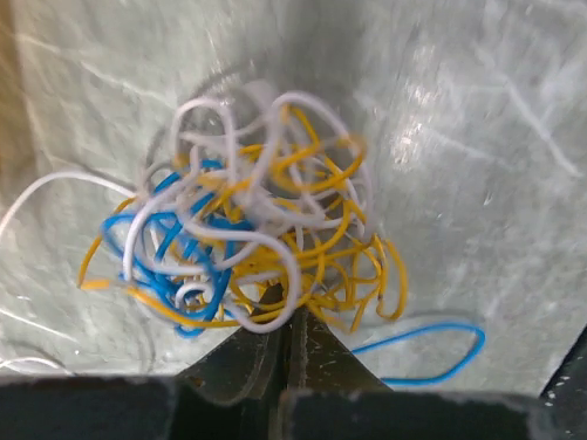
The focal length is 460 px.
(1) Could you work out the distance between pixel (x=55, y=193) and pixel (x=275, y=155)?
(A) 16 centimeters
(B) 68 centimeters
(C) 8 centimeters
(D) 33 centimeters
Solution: C
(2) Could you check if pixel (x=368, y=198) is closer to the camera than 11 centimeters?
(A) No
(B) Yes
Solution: A
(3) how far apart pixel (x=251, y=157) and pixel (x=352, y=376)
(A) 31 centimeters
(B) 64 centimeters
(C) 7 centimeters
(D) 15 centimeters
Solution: C
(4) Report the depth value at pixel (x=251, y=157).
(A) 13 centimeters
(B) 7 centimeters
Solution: A
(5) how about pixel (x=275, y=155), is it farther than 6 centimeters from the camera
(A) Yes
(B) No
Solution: A
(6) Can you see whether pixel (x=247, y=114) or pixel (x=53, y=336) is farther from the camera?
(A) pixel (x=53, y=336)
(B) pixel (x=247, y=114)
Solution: A
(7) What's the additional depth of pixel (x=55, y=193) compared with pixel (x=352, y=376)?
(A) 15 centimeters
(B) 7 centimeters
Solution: B
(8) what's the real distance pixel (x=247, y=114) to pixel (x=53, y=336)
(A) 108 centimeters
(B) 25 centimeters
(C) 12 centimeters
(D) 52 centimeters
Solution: C
